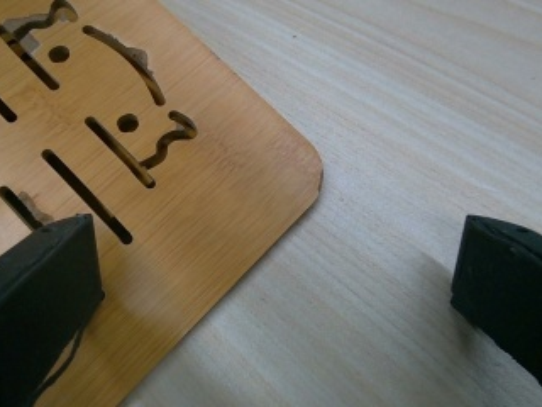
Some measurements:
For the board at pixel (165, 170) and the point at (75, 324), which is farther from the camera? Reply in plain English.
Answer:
It's the board at pixel (165, 170).
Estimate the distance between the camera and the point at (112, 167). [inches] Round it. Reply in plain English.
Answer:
That's 4 inches.
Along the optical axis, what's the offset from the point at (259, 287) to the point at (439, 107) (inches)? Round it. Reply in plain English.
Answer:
1 inch more distance.
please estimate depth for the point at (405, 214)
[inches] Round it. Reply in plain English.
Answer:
The point at (405, 214) sits about 4 inches away.
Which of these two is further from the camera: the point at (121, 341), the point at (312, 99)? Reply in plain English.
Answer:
Probably the point at (312, 99).
